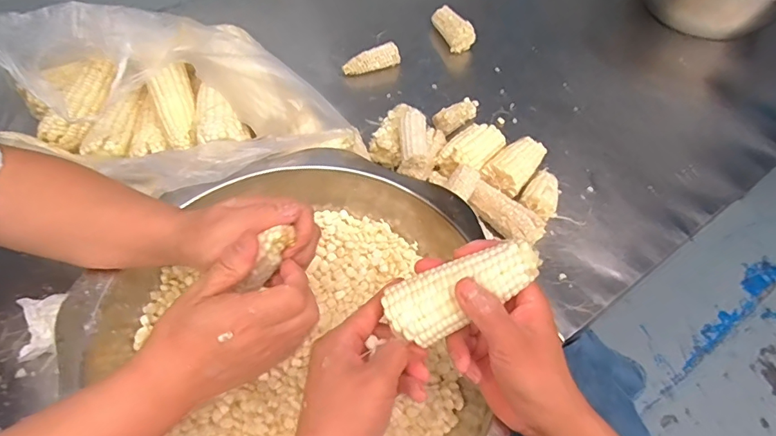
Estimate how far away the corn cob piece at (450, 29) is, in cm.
79.0
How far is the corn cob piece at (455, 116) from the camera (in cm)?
68.5
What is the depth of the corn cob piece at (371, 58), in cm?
74.5
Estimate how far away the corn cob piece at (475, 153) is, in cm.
62.7
